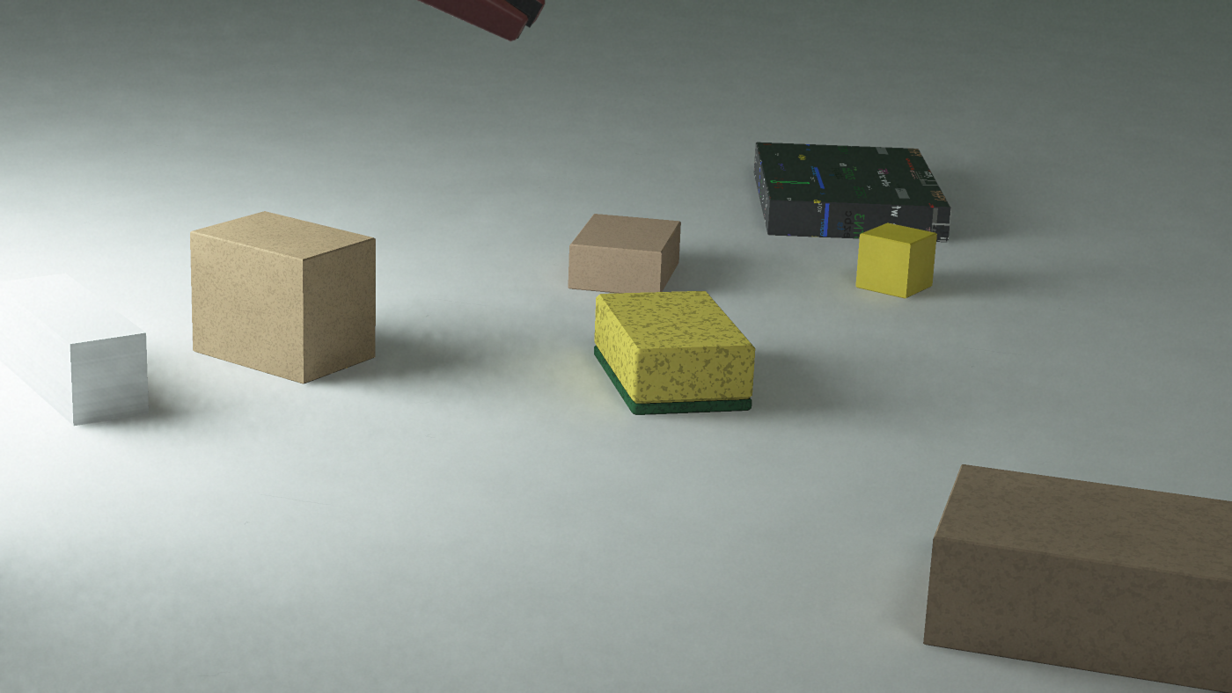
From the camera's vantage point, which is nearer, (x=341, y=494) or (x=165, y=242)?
(x=341, y=494)

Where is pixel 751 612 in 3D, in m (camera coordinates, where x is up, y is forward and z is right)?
(-0.109, 0.886, 0.055)

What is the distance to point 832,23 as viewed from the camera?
87.65 inches

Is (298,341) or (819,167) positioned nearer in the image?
(298,341)

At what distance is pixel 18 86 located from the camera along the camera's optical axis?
5.851 ft

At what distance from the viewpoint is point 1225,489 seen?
1037mm

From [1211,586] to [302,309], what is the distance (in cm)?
49.7

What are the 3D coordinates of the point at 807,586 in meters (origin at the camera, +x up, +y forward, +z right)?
(-0.101, 0.913, 0.081)

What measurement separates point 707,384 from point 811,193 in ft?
1.237

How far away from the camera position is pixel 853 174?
1.507m

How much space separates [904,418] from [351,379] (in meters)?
0.289

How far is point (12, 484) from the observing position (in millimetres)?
984

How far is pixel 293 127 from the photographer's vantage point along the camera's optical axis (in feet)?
5.515

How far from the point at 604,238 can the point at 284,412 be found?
0.959 feet

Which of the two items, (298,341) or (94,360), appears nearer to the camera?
(94,360)

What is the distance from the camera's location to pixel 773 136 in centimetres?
171.8

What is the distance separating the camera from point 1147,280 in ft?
4.504
